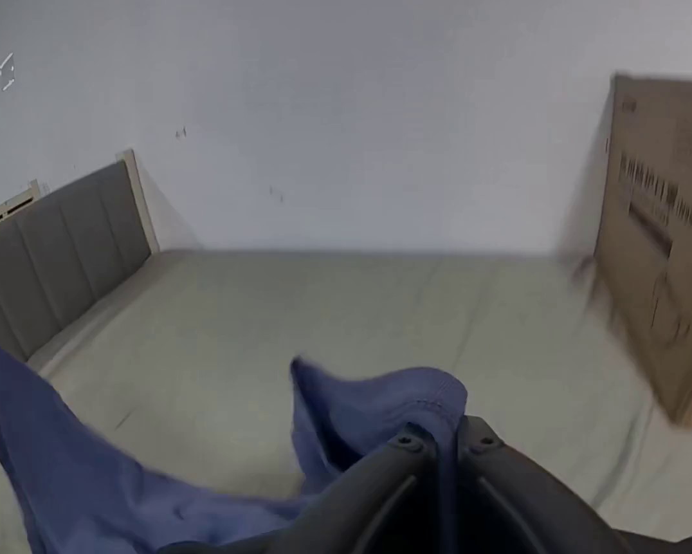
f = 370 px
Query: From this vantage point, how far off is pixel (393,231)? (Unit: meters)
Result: The depth is 1.029 m.
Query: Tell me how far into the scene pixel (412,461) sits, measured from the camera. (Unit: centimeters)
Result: It's about 8.4 cm away.
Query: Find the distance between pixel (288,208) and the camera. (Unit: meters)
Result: It's 1.095 m away.
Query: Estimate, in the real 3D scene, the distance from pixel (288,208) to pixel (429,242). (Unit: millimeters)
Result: Around 433 mm.
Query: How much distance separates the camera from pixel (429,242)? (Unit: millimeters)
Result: 1011 mm.
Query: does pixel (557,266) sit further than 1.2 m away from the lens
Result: No
